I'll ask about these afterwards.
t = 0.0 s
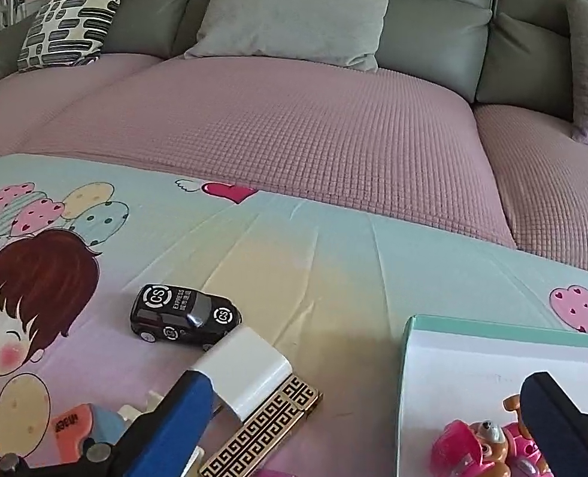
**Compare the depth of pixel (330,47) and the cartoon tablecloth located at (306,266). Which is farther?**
pixel (330,47)

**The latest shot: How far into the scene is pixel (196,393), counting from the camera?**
approx. 9.8 centimeters

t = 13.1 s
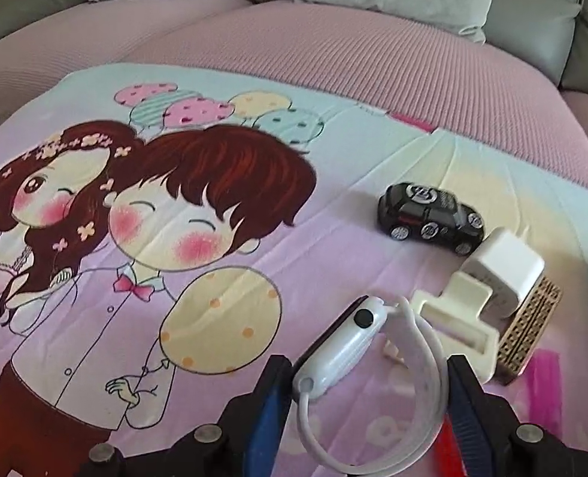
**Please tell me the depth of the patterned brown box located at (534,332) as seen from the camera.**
approx. 16.7 centimeters

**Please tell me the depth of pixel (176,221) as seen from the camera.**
approx. 22.3 centimeters

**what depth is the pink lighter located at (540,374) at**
approx. 15.6 centimeters

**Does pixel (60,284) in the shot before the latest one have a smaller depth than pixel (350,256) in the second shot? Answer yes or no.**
no

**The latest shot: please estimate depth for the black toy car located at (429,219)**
approx. 21.2 centimeters

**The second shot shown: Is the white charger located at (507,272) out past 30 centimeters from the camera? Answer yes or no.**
no

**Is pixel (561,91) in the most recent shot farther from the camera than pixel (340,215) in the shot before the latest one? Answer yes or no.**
yes

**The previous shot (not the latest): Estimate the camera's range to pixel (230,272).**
approx. 26.3 centimeters

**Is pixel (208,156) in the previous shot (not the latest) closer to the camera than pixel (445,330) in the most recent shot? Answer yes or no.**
no

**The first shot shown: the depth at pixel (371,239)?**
approx. 29.8 centimeters

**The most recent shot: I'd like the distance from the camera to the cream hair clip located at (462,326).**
approx. 16.4 centimeters

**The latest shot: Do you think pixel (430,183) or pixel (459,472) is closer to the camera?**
pixel (459,472)

